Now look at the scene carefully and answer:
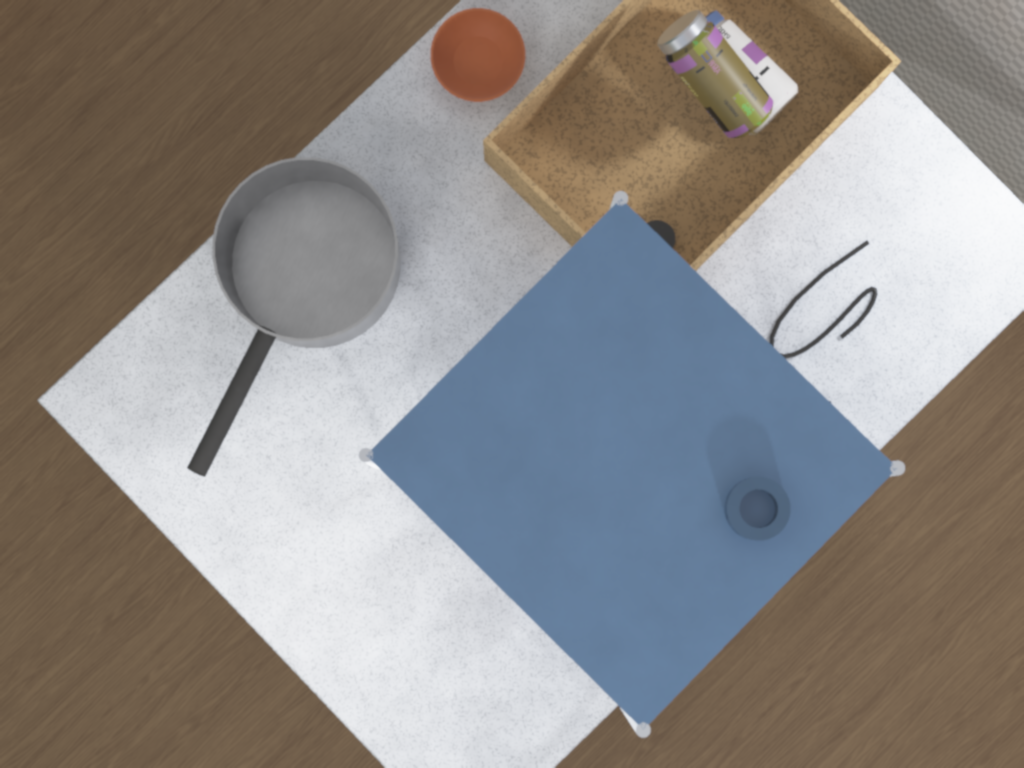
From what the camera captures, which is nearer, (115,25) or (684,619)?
(684,619)

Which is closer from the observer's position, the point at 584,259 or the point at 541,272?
the point at 584,259

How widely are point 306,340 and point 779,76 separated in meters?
0.60

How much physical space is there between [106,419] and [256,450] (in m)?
0.17

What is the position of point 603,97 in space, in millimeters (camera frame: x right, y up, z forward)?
(104, 327, 2234)

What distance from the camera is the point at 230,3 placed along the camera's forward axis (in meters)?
3.18

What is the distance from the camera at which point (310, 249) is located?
221.9 cm

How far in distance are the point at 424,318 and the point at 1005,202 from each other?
67.4 centimetres

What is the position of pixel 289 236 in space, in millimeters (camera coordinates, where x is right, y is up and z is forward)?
(-252, 167, 2220)

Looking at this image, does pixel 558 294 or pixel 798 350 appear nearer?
pixel 558 294

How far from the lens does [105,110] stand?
10.400 feet

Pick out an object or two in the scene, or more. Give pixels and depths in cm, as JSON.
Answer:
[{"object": "bowl", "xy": [477, 54], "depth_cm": 223.6}, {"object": "pot", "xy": [299, 268], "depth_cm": 221.7}]

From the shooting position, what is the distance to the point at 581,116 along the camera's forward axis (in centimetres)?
223.2

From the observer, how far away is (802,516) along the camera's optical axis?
1.64m

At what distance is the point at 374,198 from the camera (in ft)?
7.10

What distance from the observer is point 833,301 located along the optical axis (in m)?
2.22

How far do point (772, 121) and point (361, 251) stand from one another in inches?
19.32

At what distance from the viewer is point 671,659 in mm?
1634
